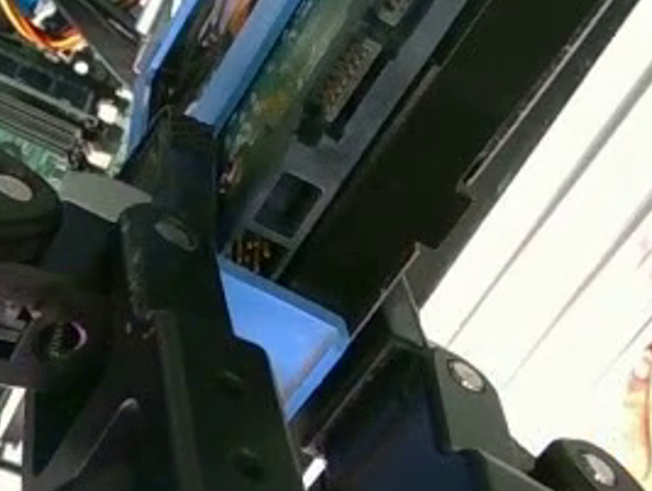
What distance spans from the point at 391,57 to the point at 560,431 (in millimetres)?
444

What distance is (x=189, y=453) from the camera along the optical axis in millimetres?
80

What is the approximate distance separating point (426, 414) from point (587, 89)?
348mm

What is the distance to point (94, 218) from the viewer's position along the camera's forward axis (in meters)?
0.122

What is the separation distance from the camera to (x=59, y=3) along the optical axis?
0.333 metres

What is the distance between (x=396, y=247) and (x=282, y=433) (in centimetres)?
5.1

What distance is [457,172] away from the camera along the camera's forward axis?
130mm

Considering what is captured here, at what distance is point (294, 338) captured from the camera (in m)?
0.131

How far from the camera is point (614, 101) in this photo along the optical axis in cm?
44.8

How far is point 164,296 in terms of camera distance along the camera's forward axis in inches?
4.15

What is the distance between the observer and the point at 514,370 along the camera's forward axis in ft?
1.688

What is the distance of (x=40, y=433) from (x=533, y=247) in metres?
0.393

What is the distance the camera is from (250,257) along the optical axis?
139 millimetres

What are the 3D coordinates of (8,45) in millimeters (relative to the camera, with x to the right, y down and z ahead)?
(-128, -81, 380)

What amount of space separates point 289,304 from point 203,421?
0.148 ft

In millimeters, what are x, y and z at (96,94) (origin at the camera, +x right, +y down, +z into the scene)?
(-95, -63, 394)

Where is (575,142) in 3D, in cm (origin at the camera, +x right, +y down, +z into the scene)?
(11.1, -4.6, 45.5)
